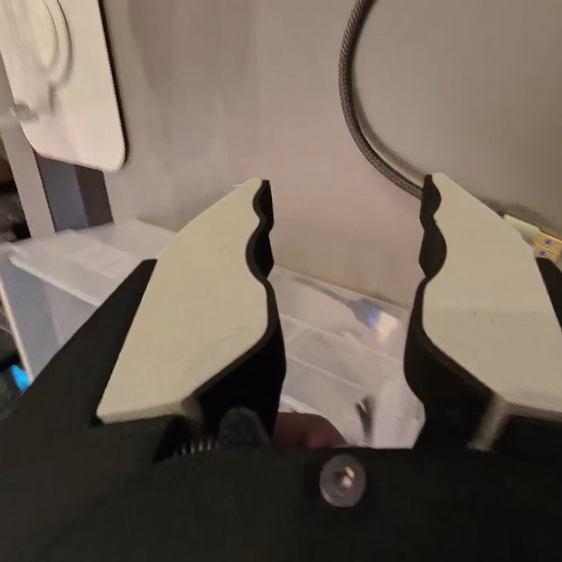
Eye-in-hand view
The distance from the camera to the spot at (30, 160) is 45.2 cm.
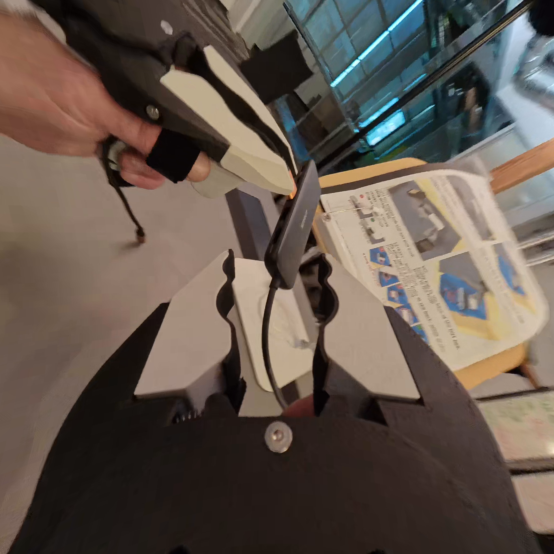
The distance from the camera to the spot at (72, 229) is 24.0 cm.
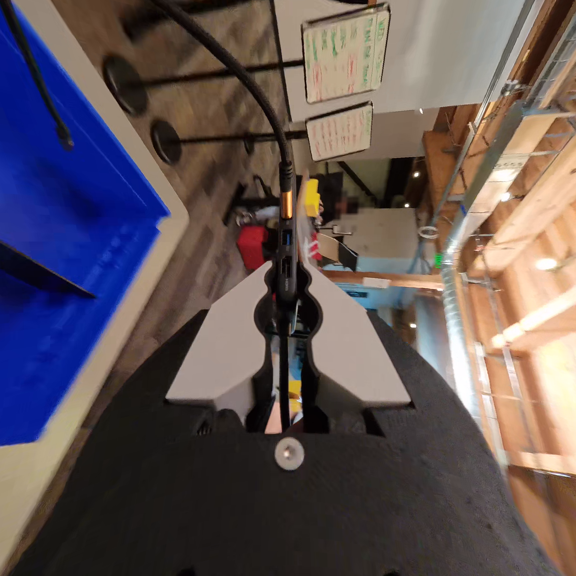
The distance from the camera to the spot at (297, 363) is 494.8 cm.
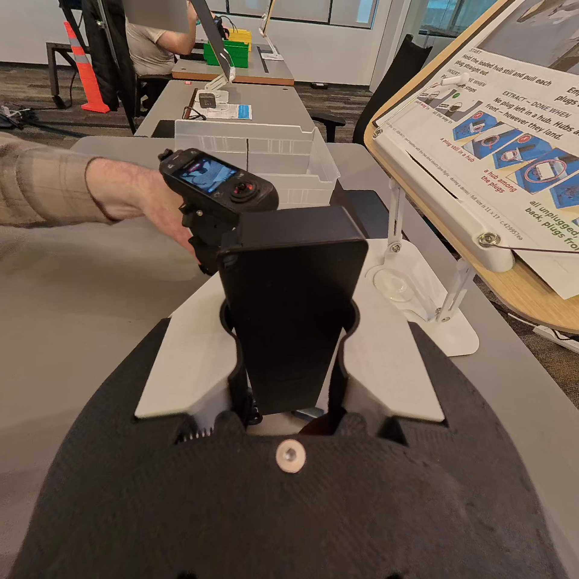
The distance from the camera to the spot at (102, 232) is 40.0 cm.
